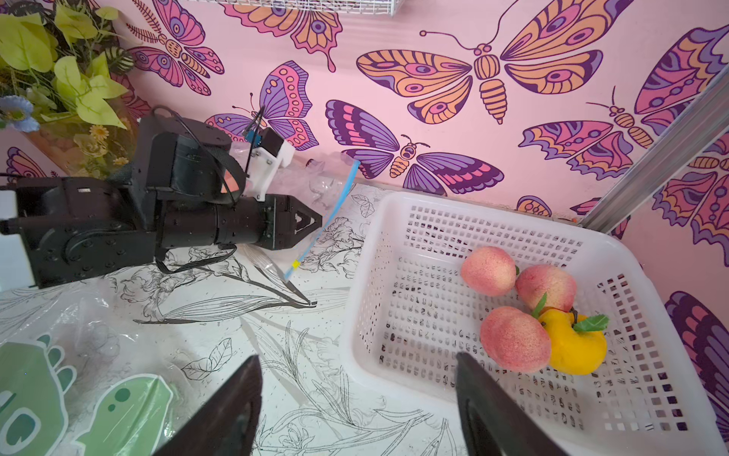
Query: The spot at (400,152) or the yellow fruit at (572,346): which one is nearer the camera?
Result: The yellow fruit at (572,346).
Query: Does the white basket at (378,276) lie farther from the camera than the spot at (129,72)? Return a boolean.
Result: False
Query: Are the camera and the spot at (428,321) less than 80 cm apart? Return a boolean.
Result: True
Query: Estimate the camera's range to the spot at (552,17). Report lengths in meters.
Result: Roughly 0.340 m.
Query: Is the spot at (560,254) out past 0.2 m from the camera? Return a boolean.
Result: True
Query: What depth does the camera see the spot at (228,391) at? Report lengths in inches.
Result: Roughly 3.0 in.
